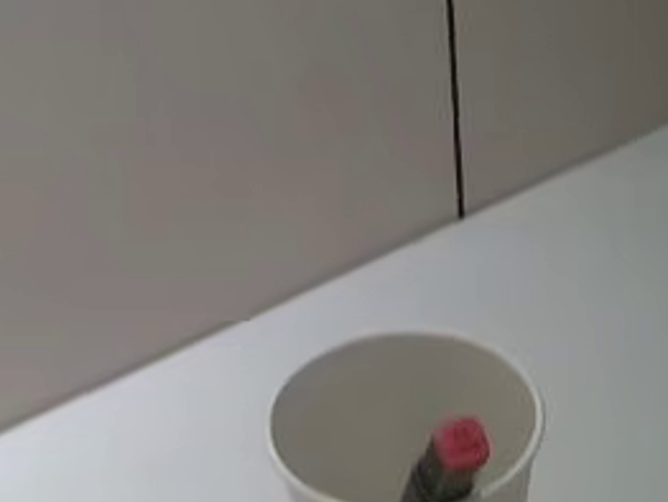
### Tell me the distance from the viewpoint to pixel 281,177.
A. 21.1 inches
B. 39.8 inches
A.

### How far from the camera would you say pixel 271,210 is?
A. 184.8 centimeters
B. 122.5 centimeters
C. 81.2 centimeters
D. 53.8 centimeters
D.

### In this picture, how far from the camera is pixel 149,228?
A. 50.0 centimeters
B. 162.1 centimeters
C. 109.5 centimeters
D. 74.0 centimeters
A.

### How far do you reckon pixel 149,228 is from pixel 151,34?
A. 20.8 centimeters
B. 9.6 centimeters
B.

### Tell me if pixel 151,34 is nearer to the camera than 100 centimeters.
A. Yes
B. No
A.

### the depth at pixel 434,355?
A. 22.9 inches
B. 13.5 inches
B.

